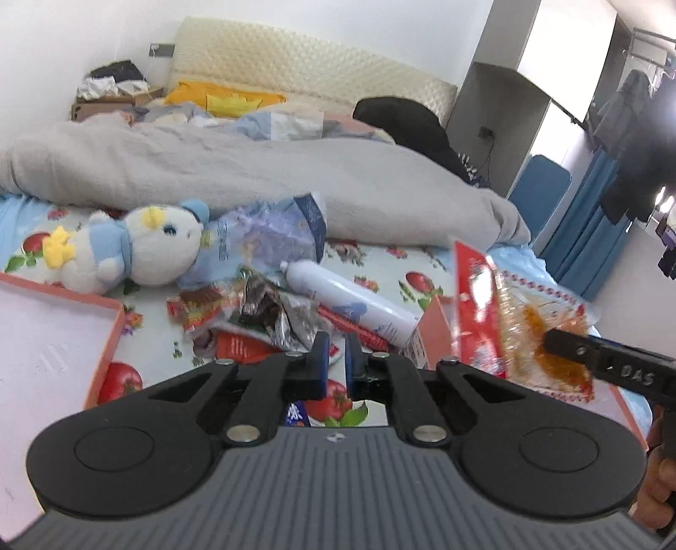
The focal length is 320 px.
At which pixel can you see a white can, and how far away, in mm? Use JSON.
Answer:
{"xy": [351, 303], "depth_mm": 469}

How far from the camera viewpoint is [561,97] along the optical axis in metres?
1.433

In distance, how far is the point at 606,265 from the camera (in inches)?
67.93

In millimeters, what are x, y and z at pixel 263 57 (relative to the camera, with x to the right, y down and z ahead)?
(-431, -1210, 1515)

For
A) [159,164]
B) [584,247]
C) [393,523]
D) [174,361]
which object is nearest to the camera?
[393,523]

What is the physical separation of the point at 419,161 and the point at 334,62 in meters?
1.132

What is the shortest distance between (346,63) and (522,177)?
1.324m

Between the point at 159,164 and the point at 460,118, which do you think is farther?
the point at 460,118

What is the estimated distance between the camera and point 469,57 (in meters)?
1.714

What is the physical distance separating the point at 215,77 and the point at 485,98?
1806 millimetres

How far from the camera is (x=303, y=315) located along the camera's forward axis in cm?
41.7

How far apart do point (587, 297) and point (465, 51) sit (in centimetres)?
203.4

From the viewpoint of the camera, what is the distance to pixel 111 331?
29.9cm

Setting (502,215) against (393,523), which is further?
(502,215)

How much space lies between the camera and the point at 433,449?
54 millimetres

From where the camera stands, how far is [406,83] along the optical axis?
1747 mm

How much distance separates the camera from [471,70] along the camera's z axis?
5.667ft

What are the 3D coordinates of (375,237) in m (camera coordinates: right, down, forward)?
(0.084, -0.064, 0.705)
